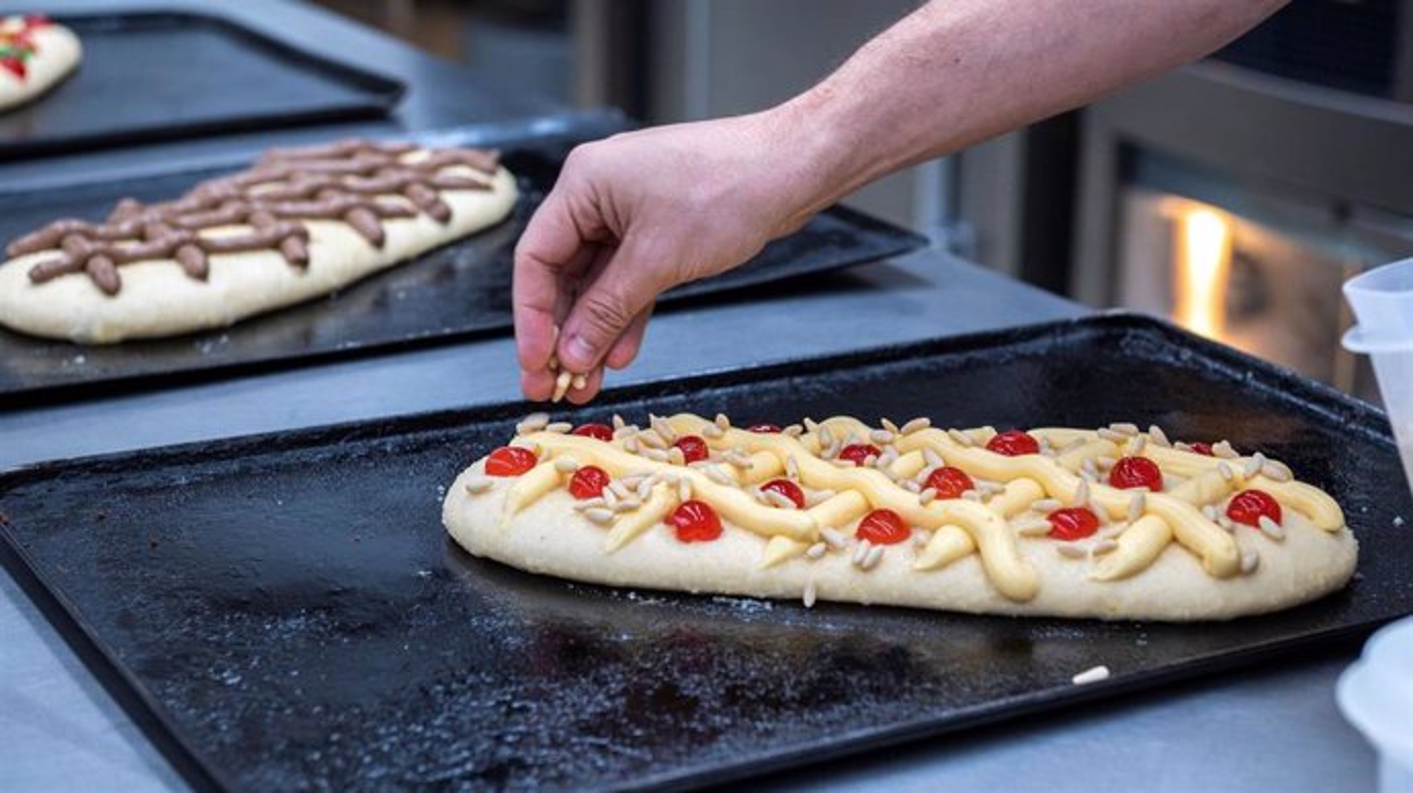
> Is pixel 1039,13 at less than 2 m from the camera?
Yep.
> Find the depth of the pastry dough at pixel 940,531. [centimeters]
About 110.6 cm.
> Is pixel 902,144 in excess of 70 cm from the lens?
Yep.
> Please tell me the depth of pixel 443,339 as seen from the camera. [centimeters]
About 139.2 cm.
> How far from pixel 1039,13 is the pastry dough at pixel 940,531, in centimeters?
About 20.1 cm.
